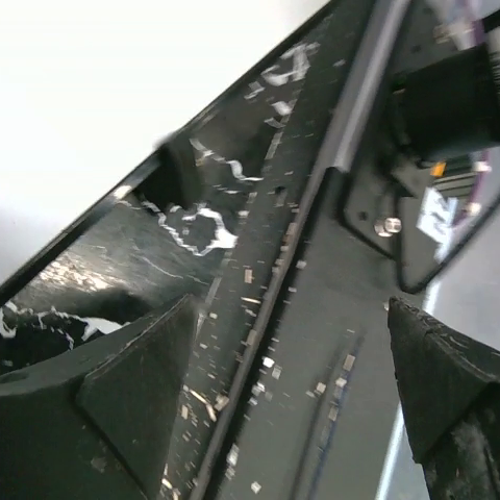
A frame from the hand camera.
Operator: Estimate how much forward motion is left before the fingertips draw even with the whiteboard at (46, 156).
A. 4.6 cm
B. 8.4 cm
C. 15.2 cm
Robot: A.
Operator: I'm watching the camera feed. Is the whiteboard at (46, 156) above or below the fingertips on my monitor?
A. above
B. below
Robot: A.
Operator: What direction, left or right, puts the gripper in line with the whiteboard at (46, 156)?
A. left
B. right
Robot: A.
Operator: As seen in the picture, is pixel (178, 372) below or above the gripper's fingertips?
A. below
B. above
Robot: A.
